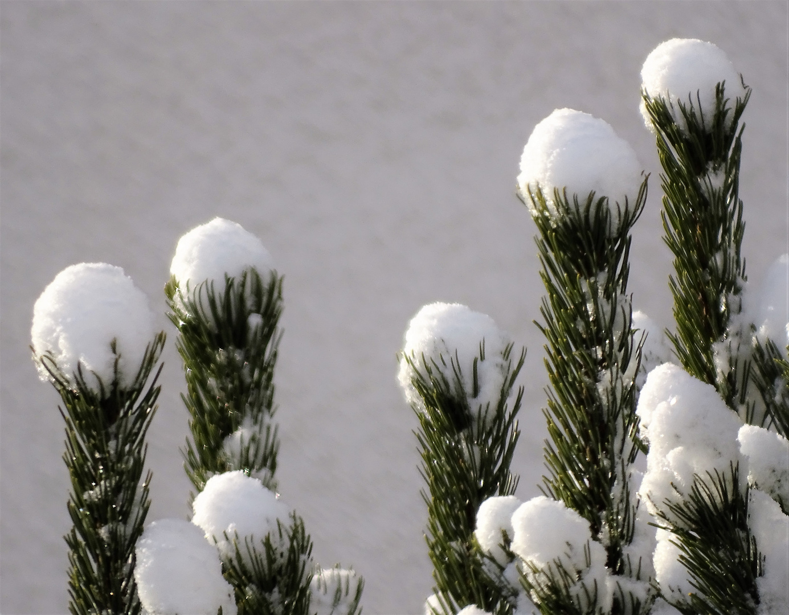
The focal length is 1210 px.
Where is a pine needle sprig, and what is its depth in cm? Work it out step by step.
Position in the image: (704, 234)
Edge pixels: (696, 94), (735, 409)
Apparent size = √((735 − 696)² + (409 − 94)²) = 317 px
True size ≈ 16.7 cm
Depth = focal length × true size / apparent size = 1210 × 16.7 / 317 = 63.7 cm
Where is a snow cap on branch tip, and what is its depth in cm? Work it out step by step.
Position in the image: (685, 435)
Edge pixels: (680, 367), (680, 524)
Apparent size = 524 − 367 = 157 px
True size ≈ 7.3 cm
Depth = focal length × true size / apparent size = 1210 × 7.3 / 157 = 56.3 cm
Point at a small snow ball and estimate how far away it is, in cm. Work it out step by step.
Position in the image: (92, 324)
Edge pixels: (51, 283), (138, 370)
Apparent size = √((138 − 51)² + (370 − 283)²) = 123 px
True size ≈ 6.2 cm
Depth = focal length × true size / apparent size = 1210 × 6.2 / 123 = 61.0 cm
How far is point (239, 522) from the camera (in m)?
0.607
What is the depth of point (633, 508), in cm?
59.2
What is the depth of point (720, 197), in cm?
62.8
